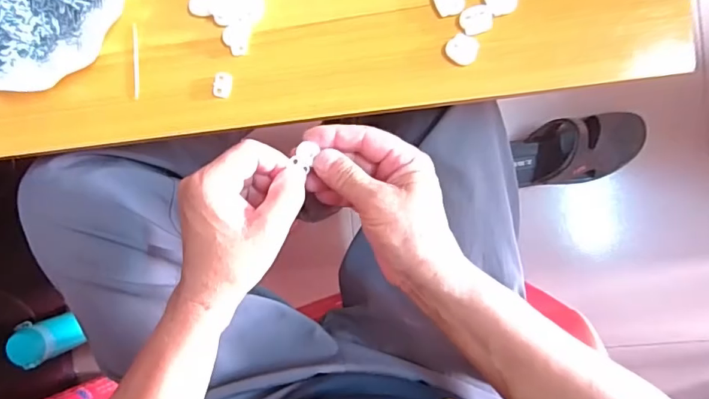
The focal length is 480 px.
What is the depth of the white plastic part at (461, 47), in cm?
36.1
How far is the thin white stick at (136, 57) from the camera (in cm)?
40.3
